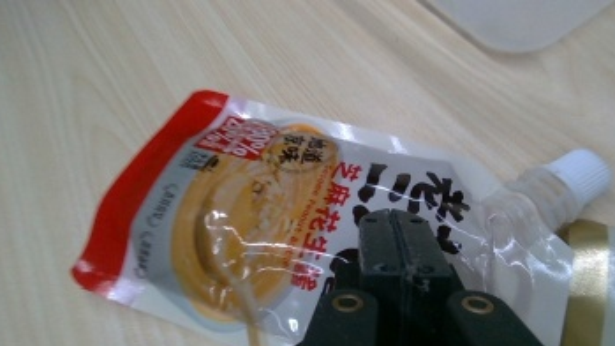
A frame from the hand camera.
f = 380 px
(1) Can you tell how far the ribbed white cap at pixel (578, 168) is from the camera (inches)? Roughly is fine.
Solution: 5in
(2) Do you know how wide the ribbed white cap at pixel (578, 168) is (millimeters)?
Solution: 16mm
